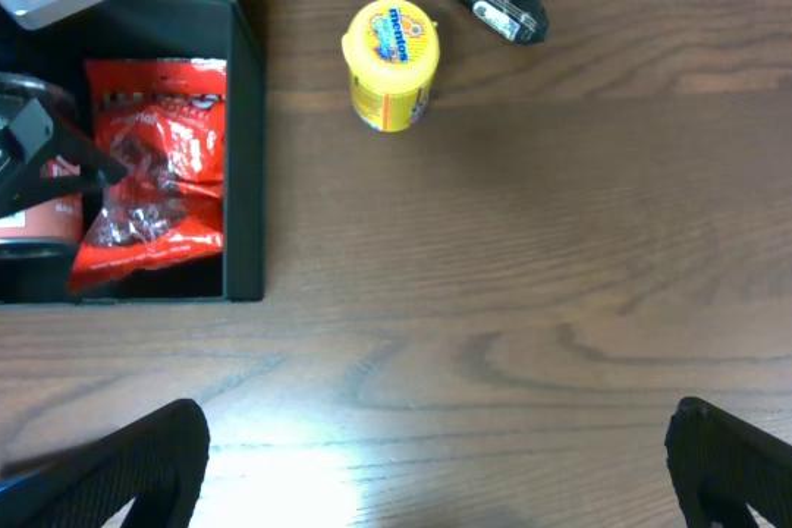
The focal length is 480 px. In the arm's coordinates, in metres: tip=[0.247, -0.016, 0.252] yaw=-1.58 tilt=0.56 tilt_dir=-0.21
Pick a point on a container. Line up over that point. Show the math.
Container: pixel (126, 28)
Going straight down, the gripper lands at: (391, 351)
Gap right in the picture ~ -0.168 m
Gap up in the picture ~ 0.199 m
Picture right, in the arm's axes = (cos(yaw), sin(yaw)) = (cos(-1.58), sin(-1.58)) = (-0.009, -1.000)
Picture up, in the arm's axes = (-sin(yaw), cos(yaw)) = (1.000, -0.009)
Move = gap right * picture right + gap up * picture up = -0.168 * (-0.009, -1.000) + 0.199 * (1.000, -0.009) = (0.201, 0.166) m
Goal = tip + move = (0.247, -0.016) + (0.201, 0.166) = (0.448, 0.150) m
Distance to move = sqrt(0.201**2 + 0.166**2) = 0.261 m
Lined up already (within 0.02 m)? 0.261 >= 0.02, so no
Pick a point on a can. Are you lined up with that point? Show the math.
Can: pixel (390, 38)
Going straight down, the gripper lands at: (391, 351)
Gap right in the picture ~ -0.007 m
Gap up in the picture ~ 0.187 m
Picture right, in the arm's axes = (cos(yaw), sin(yaw)) = (cos(-1.58), sin(-1.58)) = (-0.009, -1.000)
Picture up, in the arm's axes = (-sin(yaw), cos(yaw)) = (1.000, -0.009)
Move = gap right * picture right + gap up * picture up = -0.007 * (-0.009, -1.000) + 0.187 * (1.000, -0.009) = (0.187, 0.005) m
Goal = tip + move = (0.247, -0.016) + (0.187, 0.005) = (0.434, -0.011) m
Distance to move = sqrt(0.187**2 + 0.005**2) = 0.187 m
Lined up (within 0.02 m)? 0.187 >= 0.02, so no
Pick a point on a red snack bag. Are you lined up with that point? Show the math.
Red snack bag: pixel (156, 229)
Going straight down, the gripper lands at: (391, 351)
Gap right in the picture ~ -0.146 m
Gap up in the picture ~ 0.077 m
Picture right, in the arm's axes = (cos(yaw), sin(yaw)) = (cos(-1.58), sin(-1.58)) = (-0.009, -1.000)
Picture up, in the arm's axes = (-sin(yaw), cos(yaw)) = (1.000, -0.009)
Move = gap right * picture right + gap up * picture up = -0.146 * (-0.009, -1.000) + 0.077 * (1.000, -0.009) = (0.078, 0.145) m
Goal = tip + move = (0.247, -0.016) + (0.078, 0.145) = (0.325, 0.129) m
Distance to move = sqrt(0.078**2 + 0.145**2) = 0.165 m
Lined up (within 0.02 m)? 0.165 >= 0.02, so no
